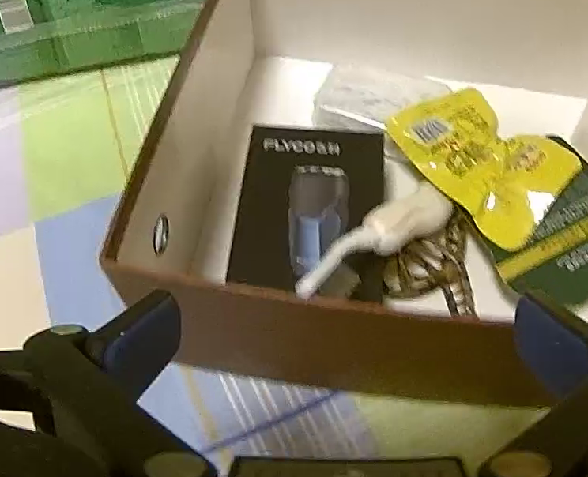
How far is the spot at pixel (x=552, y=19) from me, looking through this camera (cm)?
about 35.6 cm
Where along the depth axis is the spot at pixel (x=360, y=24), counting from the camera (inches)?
about 15.5 in
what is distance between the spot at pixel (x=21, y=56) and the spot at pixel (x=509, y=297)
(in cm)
about 38.6 cm
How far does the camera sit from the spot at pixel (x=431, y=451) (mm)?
about 299 mm
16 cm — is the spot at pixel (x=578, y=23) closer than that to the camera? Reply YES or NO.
NO
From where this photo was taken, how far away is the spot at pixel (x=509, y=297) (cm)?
about 33.7 cm
